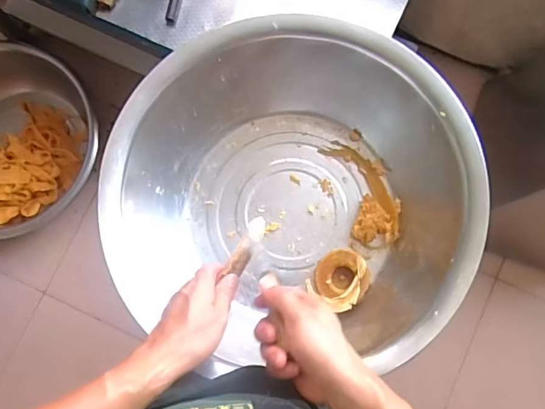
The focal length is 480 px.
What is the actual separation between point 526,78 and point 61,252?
4.607ft

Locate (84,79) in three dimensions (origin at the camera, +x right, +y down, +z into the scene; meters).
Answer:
(-0.577, -0.383, 1.490)

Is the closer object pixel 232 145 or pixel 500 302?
pixel 232 145

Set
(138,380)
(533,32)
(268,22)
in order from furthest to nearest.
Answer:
(533,32), (268,22), (138,380)

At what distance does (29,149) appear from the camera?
1.394 metres

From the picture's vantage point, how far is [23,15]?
1.387m

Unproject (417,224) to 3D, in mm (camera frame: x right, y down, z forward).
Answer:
(203, 28, 663)

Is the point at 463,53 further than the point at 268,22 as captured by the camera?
Yes

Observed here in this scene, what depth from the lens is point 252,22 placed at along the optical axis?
61.5 cm

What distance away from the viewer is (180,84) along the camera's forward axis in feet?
2.077

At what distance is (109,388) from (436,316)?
1.179ft

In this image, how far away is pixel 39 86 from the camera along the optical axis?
4.713ft

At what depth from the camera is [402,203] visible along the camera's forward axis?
2.269 ft

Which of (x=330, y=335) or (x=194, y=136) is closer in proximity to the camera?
(x=330, y=335)

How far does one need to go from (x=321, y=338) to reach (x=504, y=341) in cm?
122.7

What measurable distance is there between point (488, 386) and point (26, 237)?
4.734 feet

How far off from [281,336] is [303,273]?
26.3 centimetres

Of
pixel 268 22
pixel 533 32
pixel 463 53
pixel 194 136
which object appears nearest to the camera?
pixel 268 22

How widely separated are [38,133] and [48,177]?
0.139 metres

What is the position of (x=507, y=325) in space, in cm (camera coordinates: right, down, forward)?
(69.5, 35.8, 139.3)

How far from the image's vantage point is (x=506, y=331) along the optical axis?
55.08 inches

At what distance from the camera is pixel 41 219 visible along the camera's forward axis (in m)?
1.387

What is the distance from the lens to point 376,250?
0.699m
